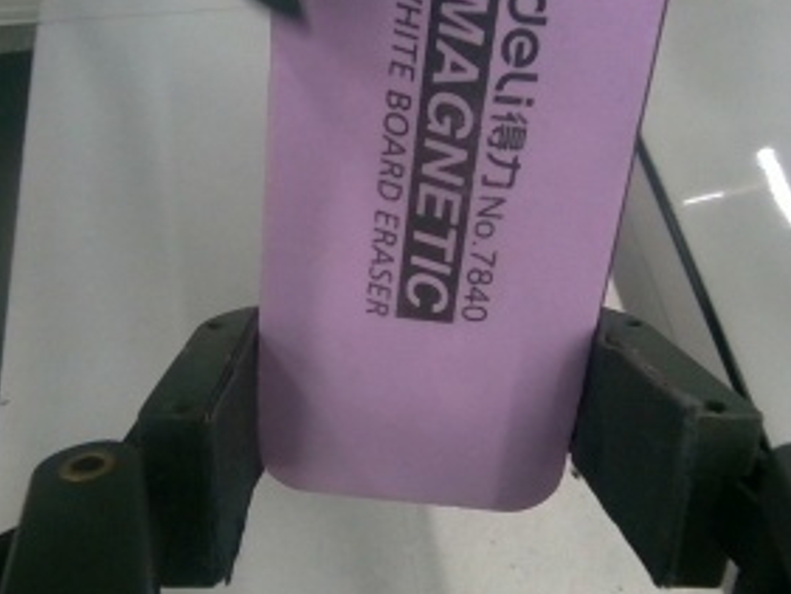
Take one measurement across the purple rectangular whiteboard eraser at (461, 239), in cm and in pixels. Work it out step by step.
Real size ≈ 4.4 cm
Edge pixels: (267, 231), (613, 246)
Size in the image = sqrt((613 - 267)^2 + (246 - 231)^2) = 346 px
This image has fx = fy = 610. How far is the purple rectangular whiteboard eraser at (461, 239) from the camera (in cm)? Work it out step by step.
Distance = focal length * real size / size in the image = 610 * 4.4 / 346 = 7.8 cm
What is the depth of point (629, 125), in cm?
7.3
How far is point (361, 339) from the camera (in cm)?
8.2
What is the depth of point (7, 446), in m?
0.17
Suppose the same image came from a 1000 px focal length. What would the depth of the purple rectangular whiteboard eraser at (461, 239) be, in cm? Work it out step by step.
Distance = focal length * real size / size in the image = 1000 * 4.4 / 346 = 12.7 cm
